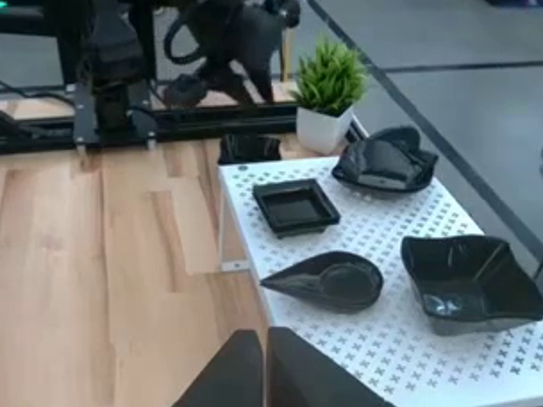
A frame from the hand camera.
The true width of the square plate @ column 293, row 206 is 6.3 cm.
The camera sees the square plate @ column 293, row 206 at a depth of 53.6 cm.
